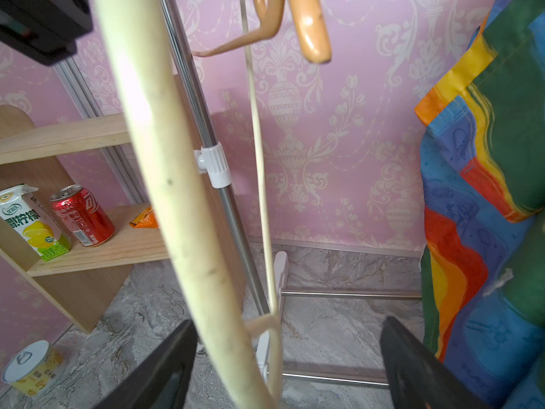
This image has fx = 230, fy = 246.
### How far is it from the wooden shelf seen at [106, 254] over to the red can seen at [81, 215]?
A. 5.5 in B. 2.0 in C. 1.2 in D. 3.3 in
D

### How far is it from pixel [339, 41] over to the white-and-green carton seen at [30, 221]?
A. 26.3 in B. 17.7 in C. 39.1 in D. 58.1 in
A

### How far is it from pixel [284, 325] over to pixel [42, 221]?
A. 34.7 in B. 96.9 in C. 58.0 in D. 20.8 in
D

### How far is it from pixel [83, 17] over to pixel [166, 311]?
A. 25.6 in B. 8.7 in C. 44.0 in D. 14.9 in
A

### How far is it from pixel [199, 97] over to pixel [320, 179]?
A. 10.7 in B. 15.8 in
B

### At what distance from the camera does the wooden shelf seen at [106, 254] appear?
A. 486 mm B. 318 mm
A

